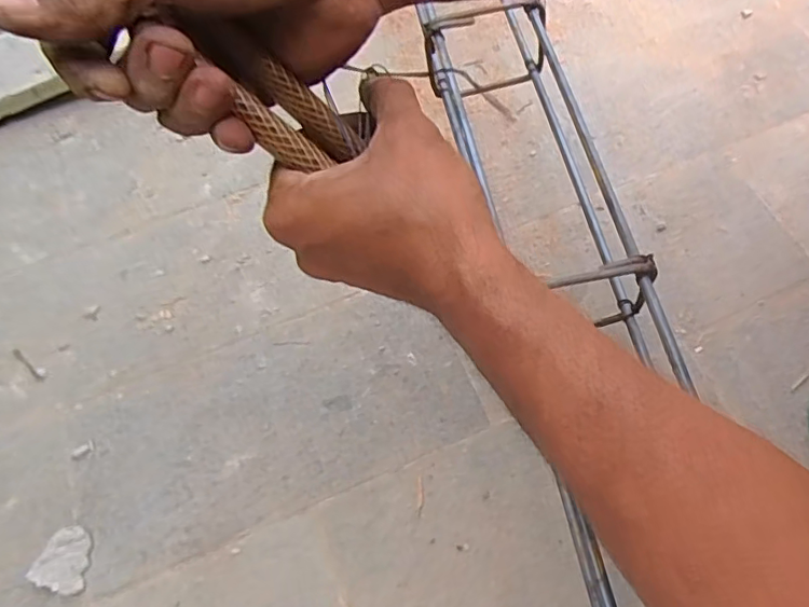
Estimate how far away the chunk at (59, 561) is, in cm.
41.1
